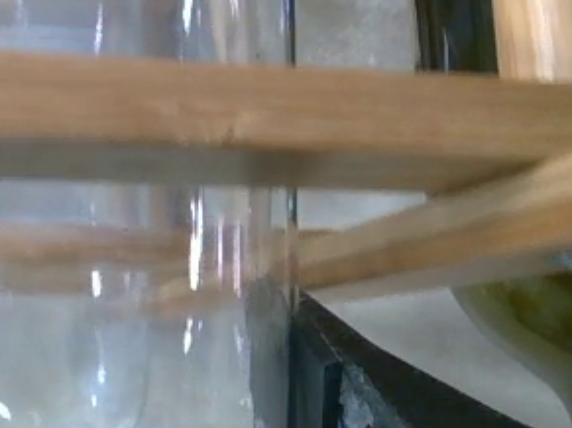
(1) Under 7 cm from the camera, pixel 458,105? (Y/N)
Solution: N.
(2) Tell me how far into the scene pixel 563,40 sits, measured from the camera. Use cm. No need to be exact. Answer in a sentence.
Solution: I'd say 10 cm.
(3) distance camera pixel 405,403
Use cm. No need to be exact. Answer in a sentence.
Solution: It's about 10 cm away.
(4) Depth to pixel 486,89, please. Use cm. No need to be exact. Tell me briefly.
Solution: 9 cm, roughly.
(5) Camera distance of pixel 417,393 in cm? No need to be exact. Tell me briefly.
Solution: Looks like 10 cm.
